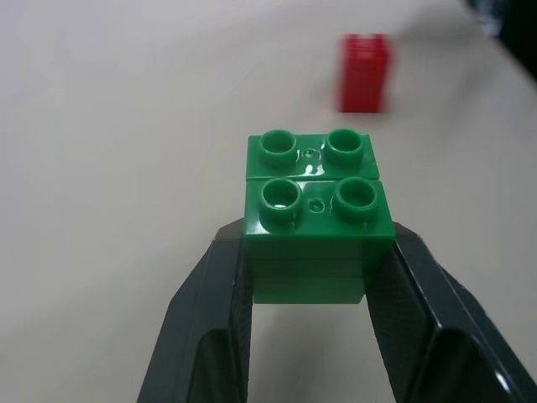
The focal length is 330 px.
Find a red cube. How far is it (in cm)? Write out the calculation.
Position in the image: (366, 52)
Endpoints: (362, 112), (367, 36)
Span in the image = √((367 - 362)² + (112 - 36)²) = 76 px
Actual span ≈ 4.9 cm
Depth = focal length · actual span / span in the image = 330 · 4.9 / 76 = 21.3 cm
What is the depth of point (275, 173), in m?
0.086
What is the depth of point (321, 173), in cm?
8.5
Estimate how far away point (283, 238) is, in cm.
7.5
